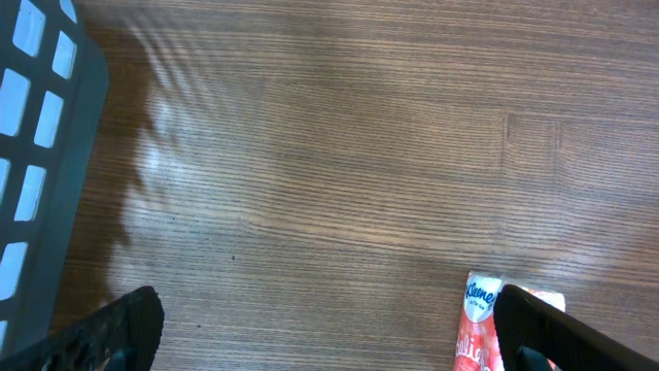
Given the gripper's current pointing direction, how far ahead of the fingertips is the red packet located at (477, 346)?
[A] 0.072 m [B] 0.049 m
[B] 0.049 m

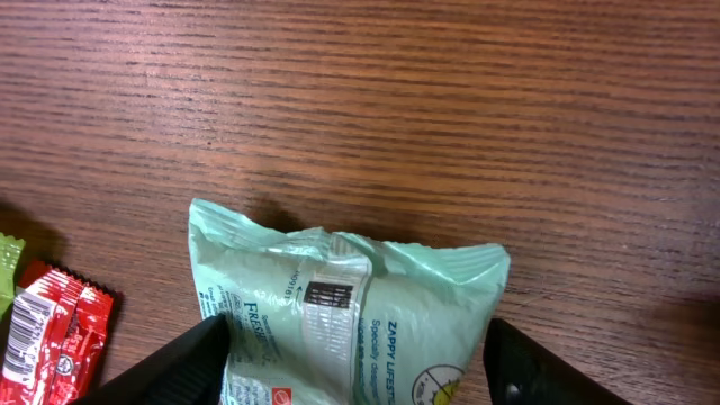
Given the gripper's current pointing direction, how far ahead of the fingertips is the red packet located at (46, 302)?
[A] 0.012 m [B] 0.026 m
[B] 0.026 m

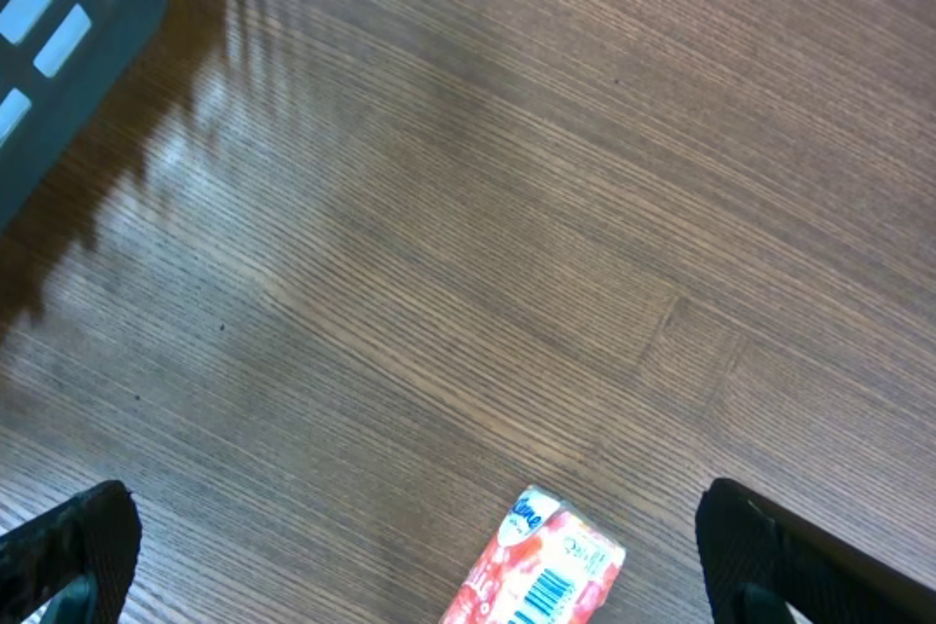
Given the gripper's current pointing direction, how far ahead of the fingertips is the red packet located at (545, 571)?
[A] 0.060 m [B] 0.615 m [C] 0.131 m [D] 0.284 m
[A] 0.060 m

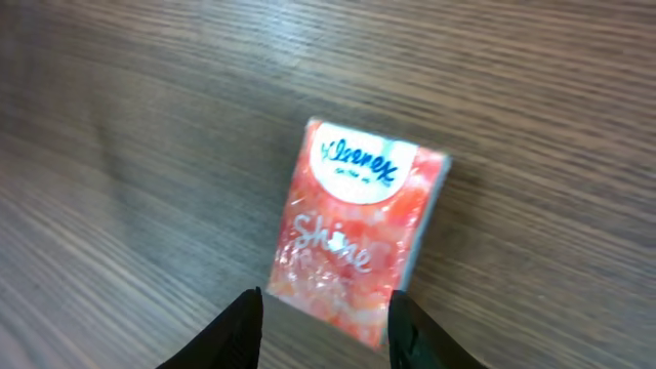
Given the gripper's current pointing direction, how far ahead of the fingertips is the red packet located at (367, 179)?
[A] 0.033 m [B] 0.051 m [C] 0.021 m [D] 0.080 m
[A] 0.033 m

